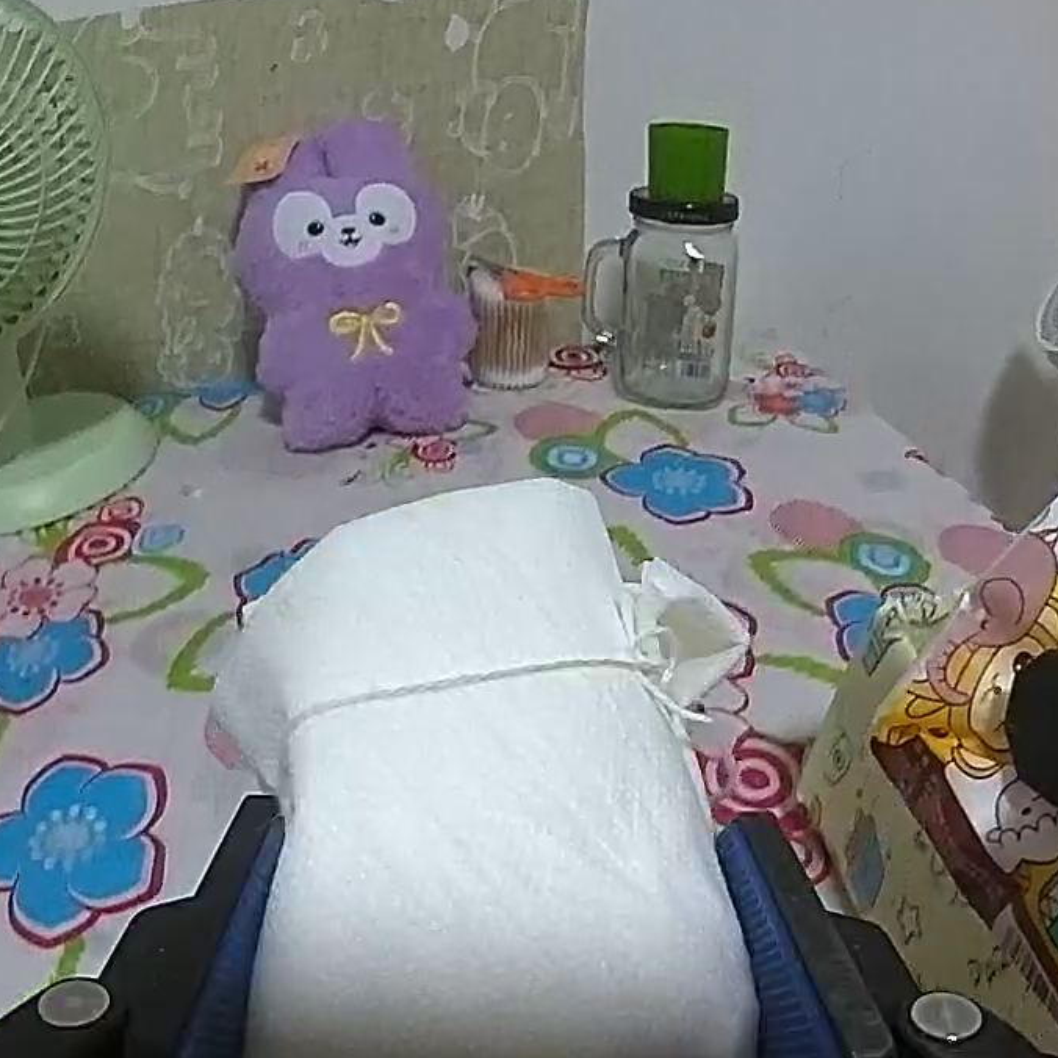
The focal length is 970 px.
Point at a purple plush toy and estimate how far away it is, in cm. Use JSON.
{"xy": [338, 254], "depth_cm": 56.2}
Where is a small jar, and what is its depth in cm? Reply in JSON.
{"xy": [661, 288], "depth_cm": 59.4}
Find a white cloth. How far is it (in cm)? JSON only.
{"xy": [504, 968], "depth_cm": 9.1}
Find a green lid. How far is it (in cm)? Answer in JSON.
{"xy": [687, 155], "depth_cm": 55.1}
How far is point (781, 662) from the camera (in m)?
0.41
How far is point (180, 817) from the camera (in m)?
0.34
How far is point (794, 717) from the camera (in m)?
0.38
